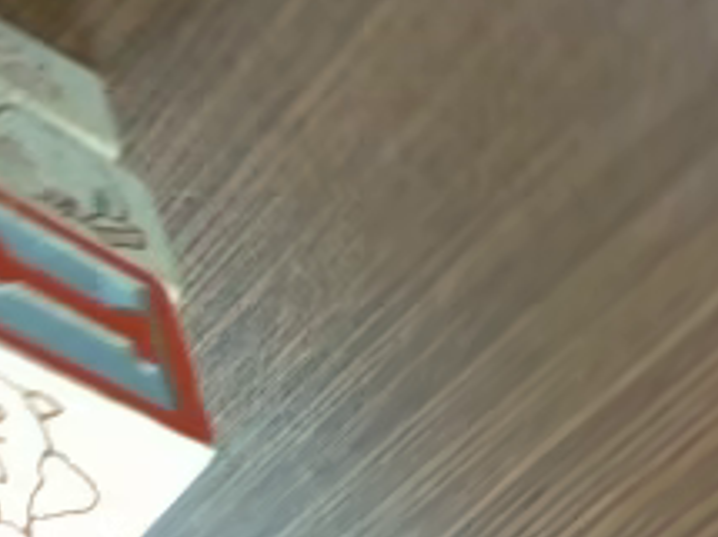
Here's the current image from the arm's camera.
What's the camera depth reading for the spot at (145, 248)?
12.2cm
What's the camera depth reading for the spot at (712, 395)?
24.5cm
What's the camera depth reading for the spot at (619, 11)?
19.1cm
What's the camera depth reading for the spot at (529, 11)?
18.6cm
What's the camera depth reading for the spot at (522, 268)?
21.2cm
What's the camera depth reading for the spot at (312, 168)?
18.8cm
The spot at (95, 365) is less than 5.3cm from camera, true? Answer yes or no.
no
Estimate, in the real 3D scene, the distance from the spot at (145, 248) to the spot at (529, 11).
9.0cm
